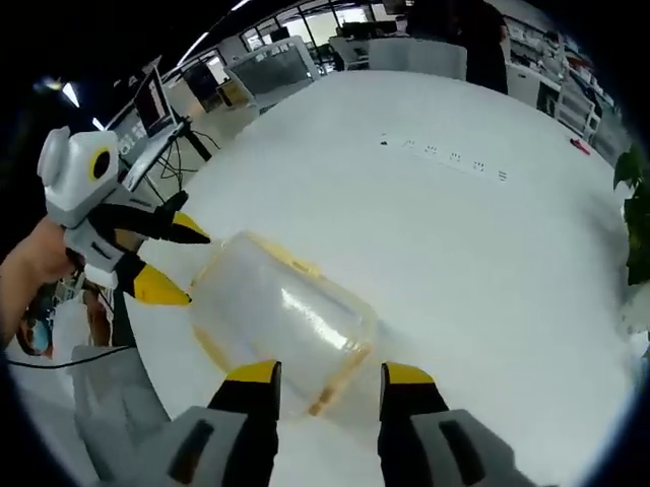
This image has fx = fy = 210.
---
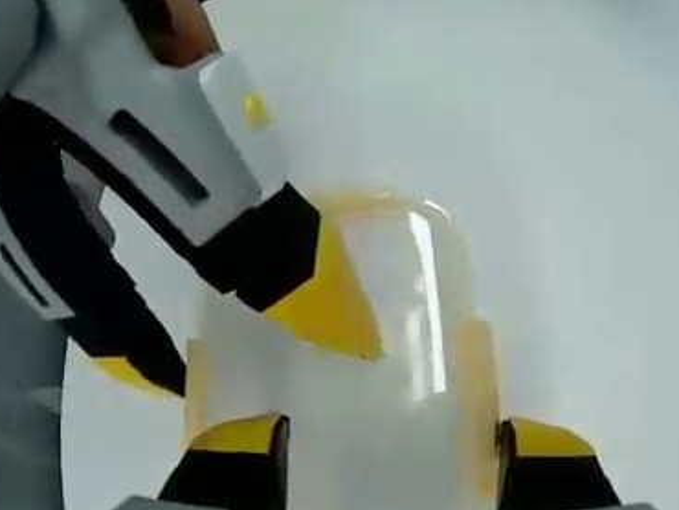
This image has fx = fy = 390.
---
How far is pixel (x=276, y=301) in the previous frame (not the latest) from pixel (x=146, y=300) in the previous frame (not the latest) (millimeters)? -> Close to 151 mm.
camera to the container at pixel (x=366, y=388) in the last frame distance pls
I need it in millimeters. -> I'd say 203 mm.
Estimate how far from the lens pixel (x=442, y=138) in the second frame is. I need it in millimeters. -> The camera is 254 mm from pixel (x=442, y=138) in the second frame.
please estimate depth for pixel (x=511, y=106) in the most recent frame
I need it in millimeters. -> Around 252 mm.
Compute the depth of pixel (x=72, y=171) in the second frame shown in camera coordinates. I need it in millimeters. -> 325 mm, roughly.
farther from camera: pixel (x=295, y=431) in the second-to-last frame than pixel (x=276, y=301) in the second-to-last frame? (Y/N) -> N
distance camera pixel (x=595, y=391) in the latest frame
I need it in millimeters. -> 165 mm from the camera.
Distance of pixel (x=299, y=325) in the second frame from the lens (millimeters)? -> Looks like 105 mm.
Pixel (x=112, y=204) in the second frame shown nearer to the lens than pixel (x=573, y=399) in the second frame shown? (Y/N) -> N
